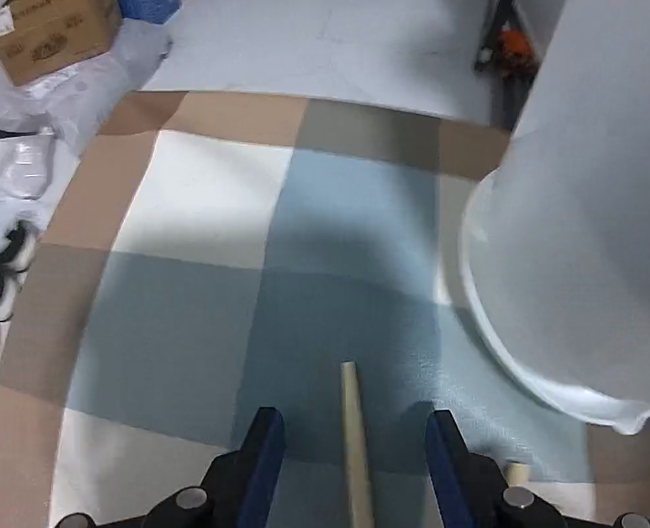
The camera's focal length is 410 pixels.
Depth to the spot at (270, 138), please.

17.1 centimetres from the camera.

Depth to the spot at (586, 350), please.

8.9 centimetres from the camera.

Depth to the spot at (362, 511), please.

10.2 centimetres from the camera.

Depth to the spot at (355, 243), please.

14.8 centimetres from the camera.

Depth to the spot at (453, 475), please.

7.7 centimetres from the camera.

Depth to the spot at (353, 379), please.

12.2 centimetres from the camera.

